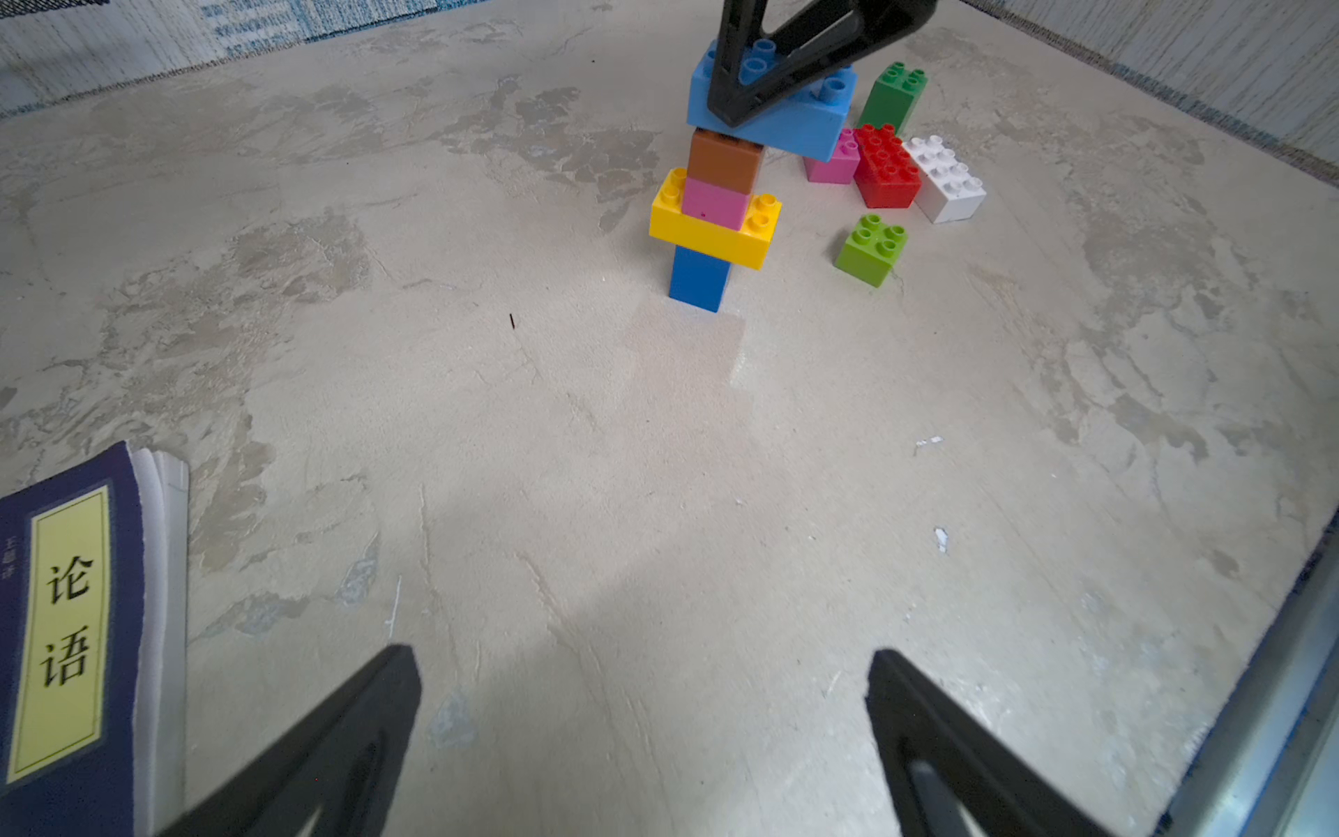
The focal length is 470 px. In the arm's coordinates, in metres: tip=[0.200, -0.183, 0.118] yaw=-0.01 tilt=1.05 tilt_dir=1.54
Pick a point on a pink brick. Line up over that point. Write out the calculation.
Pink brick: pixel (718, 204)
Going straight down, the gripper lands at: (637, 700)
Gap right in the image ~ 0.035 m
Gap up in the image ~ 0.192 m
Image right, in the arm's axes = (cos(yaw), sin(yaw)) = (cos(-0.01), sin(-0.01)) = (1.000, -0.010)
Image up, in the arm's axes = (-sin(yaw), cos(yaw)) = (0.010, 1.000)
Move = gap right * image right + gap up * image up = 0.035 * (1.000, -0.010) + 0.192 * (0.010, 1.000) = (0.037, 0.192) m
New position = tip + move = (0.200, -0.183) + (0.037, 0.192) = (0.237, 0.009) m
Distance to move = sqrt(0.037**2 + 0.192**2) = 0.196 m
Lined up already (within 0.02 m)? 0.196 >= 0.02, so no
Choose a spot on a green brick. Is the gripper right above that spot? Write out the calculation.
Green brick: pixel (876, 242)
Going straight down, the gripper lands at: (637, 700)
Gap right in the image ~ 0.145 m
Gap up in the image ~ 0.229 m
Image right, in the arm's axes = (cos(yaw), sin(yaw)) = (cos(-0.01), sin(-0.01)) = (1.000, -0.010)
Image up, in the arm's axes = (-sin(yaw), cos(yaw)) = (0.010, 1.000)
Move = gap right * image right + gap up * image up = 0.145 * (1.000, -0.010) + 0.229 * (0.010, 1.000) = (0.147, 0.228) m
New position = tip + move = (0.200, -0.183) + (0.147, 0.228) = (0.347, 0.045) m
Distance to move = sqrt(0.147**2 + 0.228**2) = 0.271 m
Lined up (within 0.02 m)? 0.271 >= 0.02, so no
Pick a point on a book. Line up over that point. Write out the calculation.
Book: pixel (91, 527)
Going straight down, the gripper lands at: (637, 700)
Gap right in the image ~ -0.219 m
Gap up in the image ~ 0.054 m
Image right, in the arm's axes = (cos(yaw), sin(yaw)) = (cos(-0.01), sin(-0.01)) = (1.000, -0.010)
Image up, in the arm's axes = (-sin(yaw), cos(yaw)) = (0.010, 1.000)
Move = gap right * image right + gap up * image up = -0.219 * (1.000, -0.010) + 0.054 * (0.010, 1.000) = (-0.218, 0.056) m
New position = tip + move = (0.200, -0.183) + (-0.218, 0.056) = (-0.018, -0.127) m
Distance to move = sqrt((-0.218)**2 + 0.056**2) = 0.225 m
Lined up already (within 0.02 m)? 0.225 >= 0.02, so no
